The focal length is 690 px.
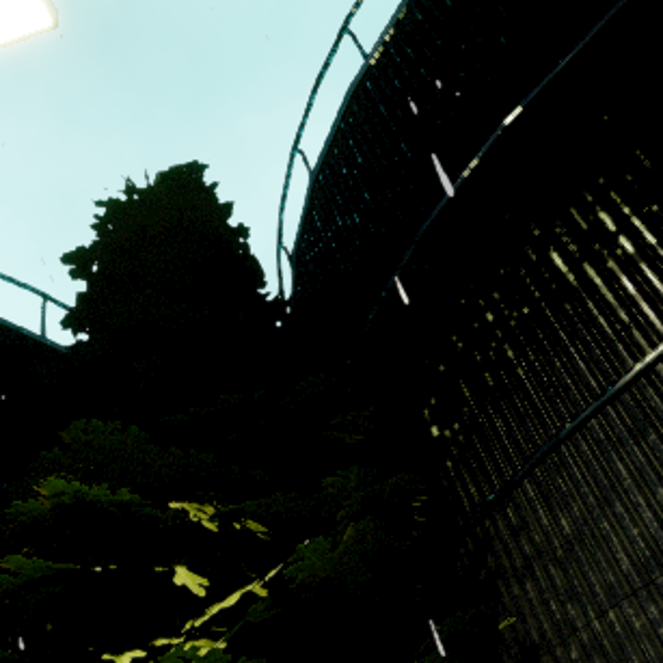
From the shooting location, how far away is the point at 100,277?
26.2ft

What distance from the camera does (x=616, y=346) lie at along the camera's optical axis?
5616mm

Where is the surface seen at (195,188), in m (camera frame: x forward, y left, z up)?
(9.68, 1.85, 1.94)

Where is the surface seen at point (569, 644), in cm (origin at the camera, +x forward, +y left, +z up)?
(559, -199, -261)

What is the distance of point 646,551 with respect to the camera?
507cm

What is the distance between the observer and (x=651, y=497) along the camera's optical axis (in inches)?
202

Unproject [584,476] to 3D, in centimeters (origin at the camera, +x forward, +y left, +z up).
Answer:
(564, -212, -121)

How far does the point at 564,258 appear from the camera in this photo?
6.24 meters

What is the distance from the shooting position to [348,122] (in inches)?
392

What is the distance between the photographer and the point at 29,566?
4.87m

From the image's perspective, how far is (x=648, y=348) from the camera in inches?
211

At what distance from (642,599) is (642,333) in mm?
2039

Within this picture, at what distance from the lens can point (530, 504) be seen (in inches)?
241

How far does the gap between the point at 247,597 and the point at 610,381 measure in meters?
3.54
